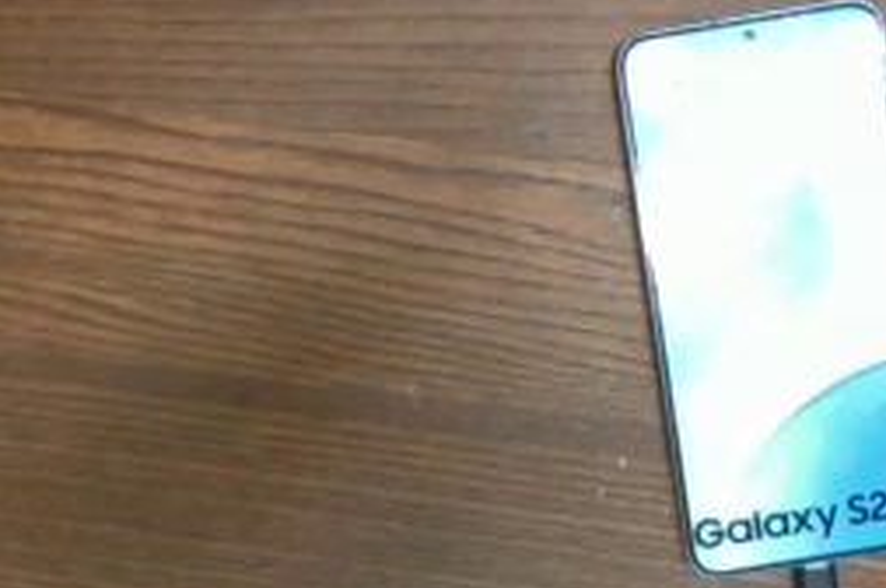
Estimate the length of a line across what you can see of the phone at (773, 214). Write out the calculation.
Real size ≈ 15.6 cm
Opposite edges: (747, 17), (821, 558)
Apparent size = √((821 - 747)² + (558 - 17)²) = 546 px
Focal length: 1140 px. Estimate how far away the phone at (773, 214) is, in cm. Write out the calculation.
Distance = focal length × real size / apparent size = 1140 × 15.6 / 546 = 32.6 cm
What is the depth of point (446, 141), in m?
0.327
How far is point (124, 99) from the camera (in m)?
0.324
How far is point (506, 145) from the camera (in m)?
0.328
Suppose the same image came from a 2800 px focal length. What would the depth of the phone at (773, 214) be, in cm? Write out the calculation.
Distance = focal length × real size / apparent size = 2800 × 15.6 / 546 = 80.0 cm
